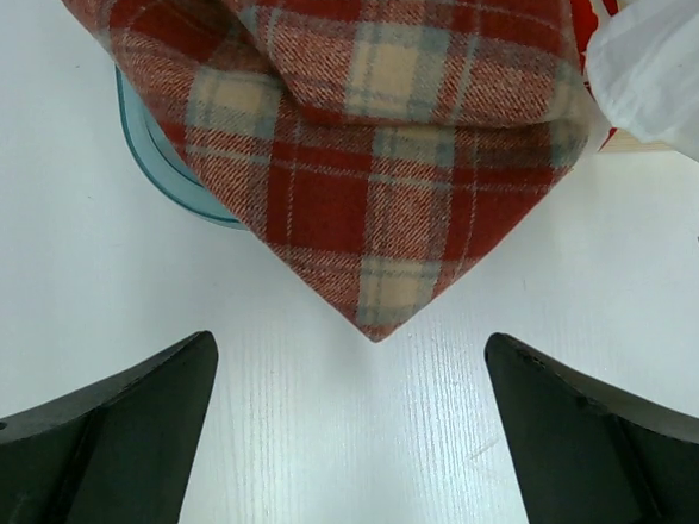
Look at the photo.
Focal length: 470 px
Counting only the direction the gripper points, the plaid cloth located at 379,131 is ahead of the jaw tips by 12.4 cm.
